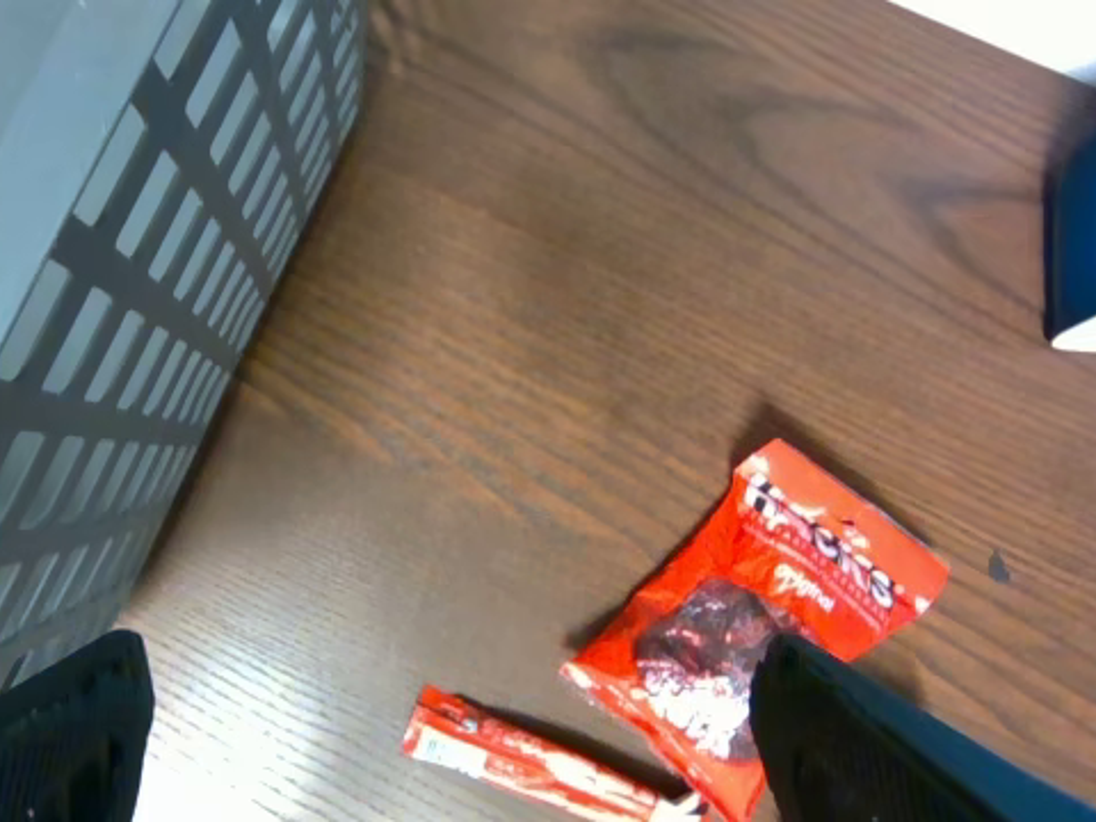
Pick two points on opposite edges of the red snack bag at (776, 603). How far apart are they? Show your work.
Real size ~ 15.4 cm
Edge pixels: (653, 745), (865, 502)
Size in the image = sqrt((865 - 653)**2 + (745 - 502)**2) = 322 px
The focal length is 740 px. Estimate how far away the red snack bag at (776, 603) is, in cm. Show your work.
Distance from the camera = focal length * real size / size in the image = 740 * 15.4 / 322 = 35.4 cm
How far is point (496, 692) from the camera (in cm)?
36.8
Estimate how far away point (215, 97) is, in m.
0.187
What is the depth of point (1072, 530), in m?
0.384
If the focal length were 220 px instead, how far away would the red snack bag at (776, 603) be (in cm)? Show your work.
Distance from the camera = focal length * real size / size in the image = 220 * 15.4 / 322 = 10.5 cm
